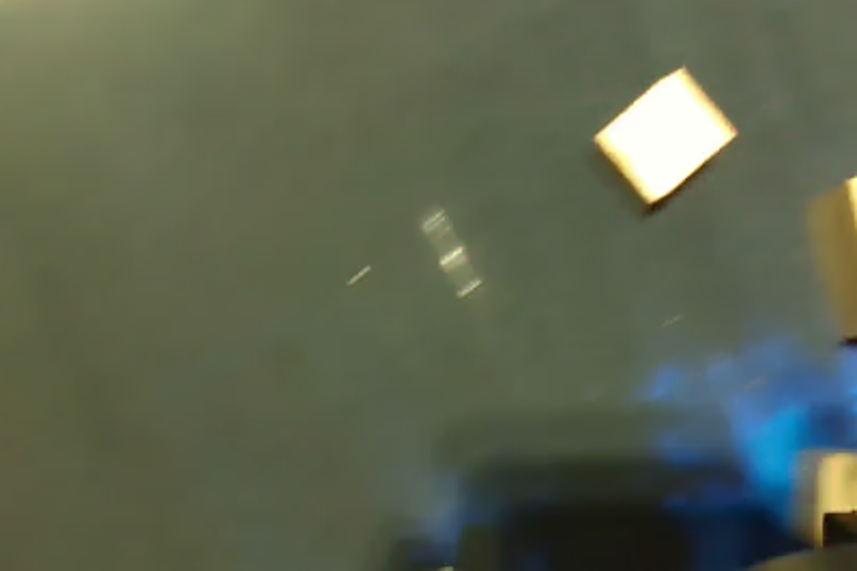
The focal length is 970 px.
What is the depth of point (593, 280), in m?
0.349
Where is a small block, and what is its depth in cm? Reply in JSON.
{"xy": [662, 132], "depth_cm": 32.3}
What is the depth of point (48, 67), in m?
0.350
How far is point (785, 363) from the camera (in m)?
0.350
